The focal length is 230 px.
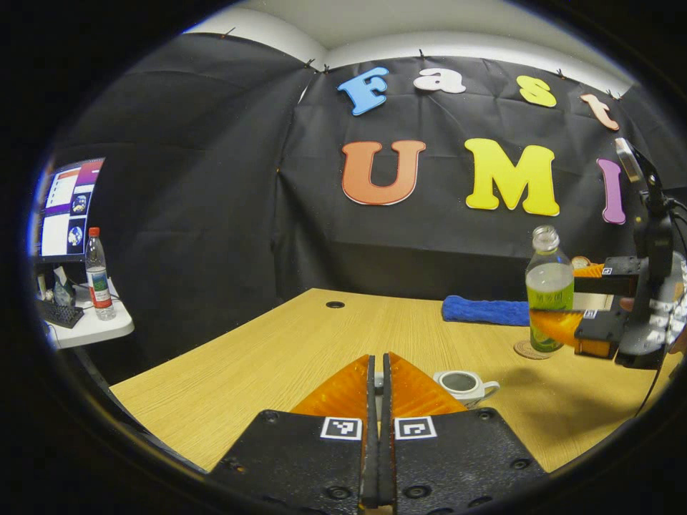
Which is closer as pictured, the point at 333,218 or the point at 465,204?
the point at 465,204

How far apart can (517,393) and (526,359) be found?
119 mm

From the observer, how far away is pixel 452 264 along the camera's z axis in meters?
0.65

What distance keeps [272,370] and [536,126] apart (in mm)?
1110

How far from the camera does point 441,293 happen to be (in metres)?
0.68

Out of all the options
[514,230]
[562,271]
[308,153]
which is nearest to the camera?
[562,271]

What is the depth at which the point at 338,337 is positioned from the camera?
1.392ft

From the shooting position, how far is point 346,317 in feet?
1.76

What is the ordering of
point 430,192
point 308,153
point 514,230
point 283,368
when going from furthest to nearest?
1. point 308,153
2. point 430,192
3. point 514,230
4. point 283,368

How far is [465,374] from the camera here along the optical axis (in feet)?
0.64

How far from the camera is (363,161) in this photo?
78.9 cm

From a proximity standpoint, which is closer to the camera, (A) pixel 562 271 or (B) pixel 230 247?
(A) pixel 562 271

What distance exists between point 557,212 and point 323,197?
831mm

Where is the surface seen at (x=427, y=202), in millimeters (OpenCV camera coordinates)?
(268, -208, 688)

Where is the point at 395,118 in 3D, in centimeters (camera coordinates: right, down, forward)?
(18.1, -63.4, 73.9)

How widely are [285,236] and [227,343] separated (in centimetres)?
59.1

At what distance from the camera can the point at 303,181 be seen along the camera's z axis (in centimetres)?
84.5

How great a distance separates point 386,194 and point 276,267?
528mm

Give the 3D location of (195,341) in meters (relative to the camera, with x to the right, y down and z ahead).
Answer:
(-0.563, 0.339, 0.666)

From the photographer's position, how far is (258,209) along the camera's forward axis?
0.83 m

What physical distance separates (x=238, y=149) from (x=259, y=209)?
0.967ft

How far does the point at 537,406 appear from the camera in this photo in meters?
0.14

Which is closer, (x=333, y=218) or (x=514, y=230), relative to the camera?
(x=514, y=230)
